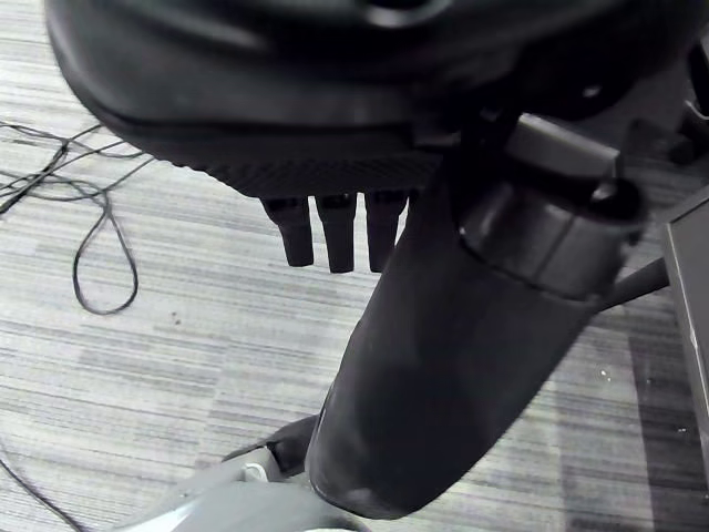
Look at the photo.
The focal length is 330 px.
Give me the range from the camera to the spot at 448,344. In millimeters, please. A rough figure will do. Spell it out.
Sixty-four millimetres
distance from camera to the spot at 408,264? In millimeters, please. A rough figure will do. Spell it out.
Sixty-four millimetres
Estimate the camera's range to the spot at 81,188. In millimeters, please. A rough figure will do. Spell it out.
Six hundred nineteen millimetres
